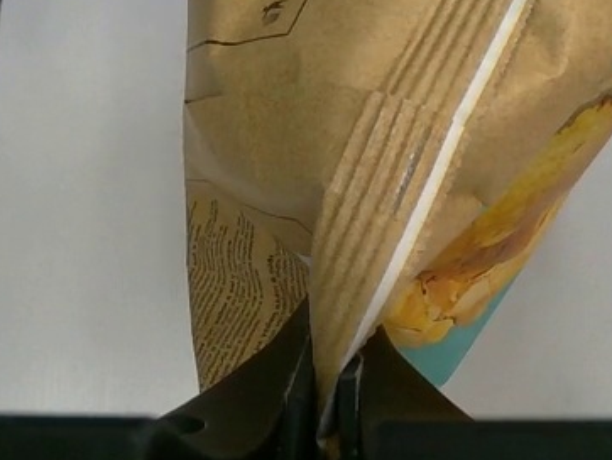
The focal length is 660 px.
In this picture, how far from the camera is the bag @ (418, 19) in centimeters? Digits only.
10.0
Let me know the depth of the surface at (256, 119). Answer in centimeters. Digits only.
11.8
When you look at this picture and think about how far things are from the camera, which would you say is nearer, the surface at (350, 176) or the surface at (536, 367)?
surface at (350, 176)
